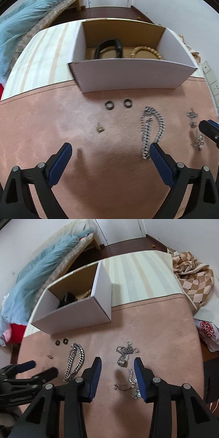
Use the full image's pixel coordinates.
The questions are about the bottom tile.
Measured in 3D, the distance from the striped cloth at (143, 274) to point (156, 317) is 5.2 inches.
Of point (168, 322) and point (154, 285), the lower depth value goes to point (168, 322).
Between point (105, 331) and the striped cloth at (143, 274), the one that comes first in depth is point (105, 331).
The scene depth at point (73, 304) is 5.8 inches.
Judging by eye, point (114, 271) is 10.9 inches from the camera.
